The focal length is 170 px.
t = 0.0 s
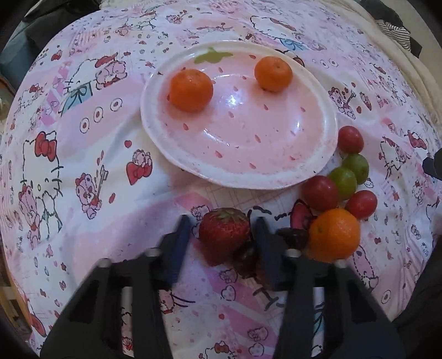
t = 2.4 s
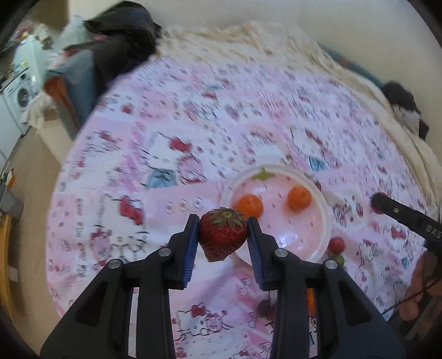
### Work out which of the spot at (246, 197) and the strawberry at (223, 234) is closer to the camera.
The strawberry at (223, 234)

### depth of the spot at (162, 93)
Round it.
40 centimeters

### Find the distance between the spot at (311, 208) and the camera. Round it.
28 centimeters

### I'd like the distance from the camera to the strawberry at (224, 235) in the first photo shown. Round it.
10 centimeters

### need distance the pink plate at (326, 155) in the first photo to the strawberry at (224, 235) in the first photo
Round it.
11 centimeters

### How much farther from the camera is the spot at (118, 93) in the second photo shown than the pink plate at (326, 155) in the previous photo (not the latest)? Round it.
18 centimeters

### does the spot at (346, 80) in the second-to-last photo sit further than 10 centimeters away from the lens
Yes

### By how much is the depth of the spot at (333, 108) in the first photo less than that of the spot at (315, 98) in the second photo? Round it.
38 centimeters

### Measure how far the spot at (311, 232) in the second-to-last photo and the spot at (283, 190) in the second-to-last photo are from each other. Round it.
4 centimeters

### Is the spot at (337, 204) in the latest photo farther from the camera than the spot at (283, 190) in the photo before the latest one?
Yes

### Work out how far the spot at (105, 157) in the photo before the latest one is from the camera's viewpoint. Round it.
13 centimeters

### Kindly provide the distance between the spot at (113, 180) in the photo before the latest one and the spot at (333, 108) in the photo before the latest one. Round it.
23 centimeters

